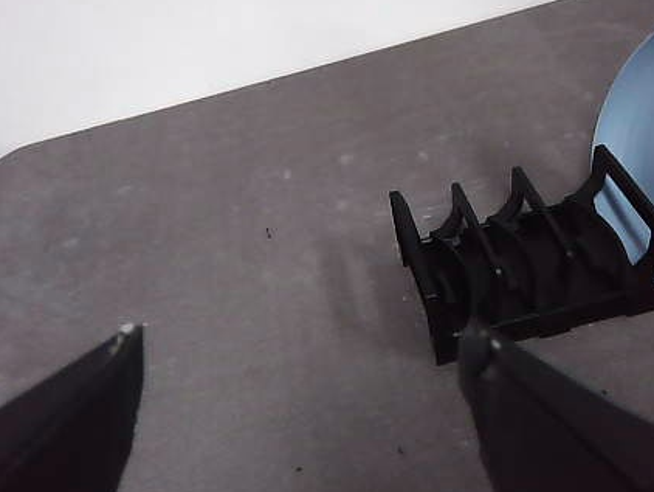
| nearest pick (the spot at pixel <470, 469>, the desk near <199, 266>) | The spot at pixel <470, 469> |
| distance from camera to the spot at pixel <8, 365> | 634 mm |
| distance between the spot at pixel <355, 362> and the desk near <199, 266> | 197 mm |
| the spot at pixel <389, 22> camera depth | 868 mm |
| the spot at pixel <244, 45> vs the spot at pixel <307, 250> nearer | The spot at pixel <307, 250> |
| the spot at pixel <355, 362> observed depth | 564 mm |
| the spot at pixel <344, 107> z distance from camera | 811 mm |
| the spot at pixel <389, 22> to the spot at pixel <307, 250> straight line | 363 mm |
